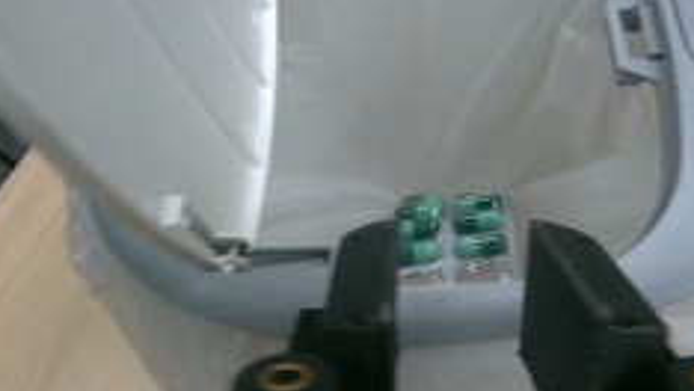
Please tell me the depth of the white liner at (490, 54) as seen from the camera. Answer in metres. Roughly 0.273 m.
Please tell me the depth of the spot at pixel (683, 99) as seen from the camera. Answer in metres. Roughly 0.177 m.
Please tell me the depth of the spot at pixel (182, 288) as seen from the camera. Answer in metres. Roughly 0.166 m.
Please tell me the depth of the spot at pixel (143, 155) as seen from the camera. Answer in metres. Roughly 0.138 m.
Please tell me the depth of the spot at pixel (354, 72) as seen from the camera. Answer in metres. Roughly 0.283 m.
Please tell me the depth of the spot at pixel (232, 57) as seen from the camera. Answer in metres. Roughly 0.204 m.
